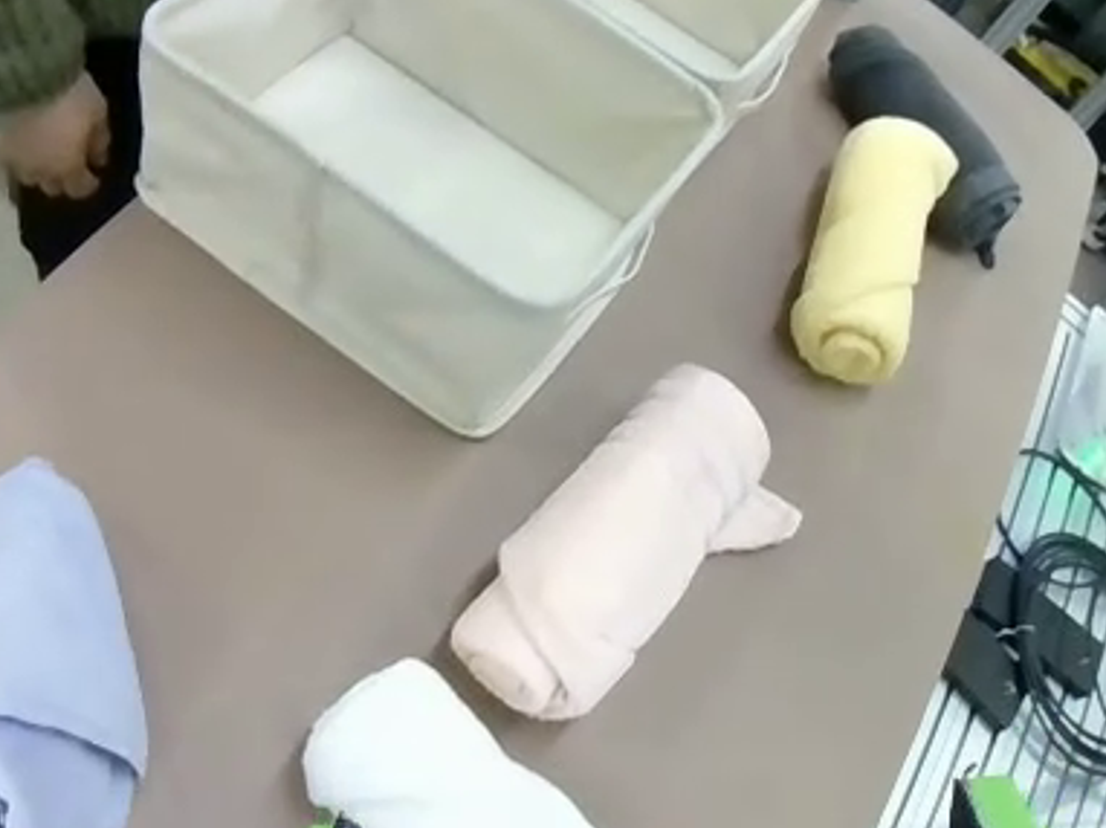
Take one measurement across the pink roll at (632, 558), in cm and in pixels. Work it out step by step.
Actual size ~ 8.6 cm
Edges: (560, 486), (677, 603)
Size in the image = sqrt((677 - 560)**2 + (603 - 486)**2) = 165 px
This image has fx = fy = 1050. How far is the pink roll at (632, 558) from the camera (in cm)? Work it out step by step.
Distance from the camera = focal length * actual size / size in the image = 1050 * 8.6 / 165 = 54.7 cm
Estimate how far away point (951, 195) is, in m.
0.774
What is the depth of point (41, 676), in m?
0.357
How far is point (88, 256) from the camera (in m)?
0.569
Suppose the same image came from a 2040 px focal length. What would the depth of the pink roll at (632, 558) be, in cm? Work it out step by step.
Distance from the camera = focal length * actual size / size in the image = 2040 * 8.6 / 165 = 106.3 cm
